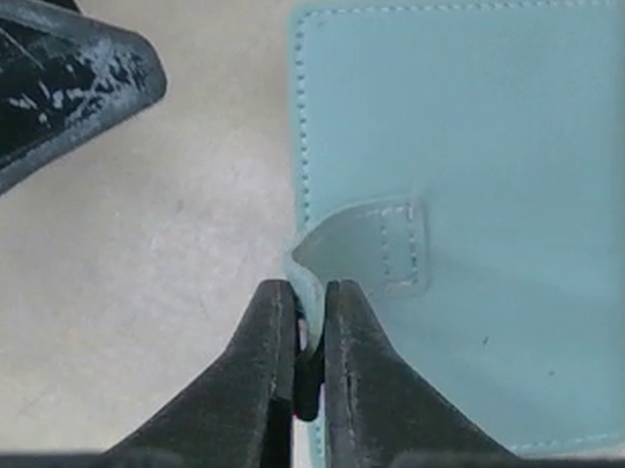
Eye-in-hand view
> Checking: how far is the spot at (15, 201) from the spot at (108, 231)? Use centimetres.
3.4 cm or so.
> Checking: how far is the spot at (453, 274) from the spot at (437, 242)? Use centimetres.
0.8 cm or so.
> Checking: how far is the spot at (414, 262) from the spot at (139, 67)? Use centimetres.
7.5 cm or so.
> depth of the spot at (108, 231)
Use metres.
Close to 0.258 m.
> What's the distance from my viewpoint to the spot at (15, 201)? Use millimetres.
269 mm, roughly.
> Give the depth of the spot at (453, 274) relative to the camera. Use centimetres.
I'd estimate 19.7 cm.
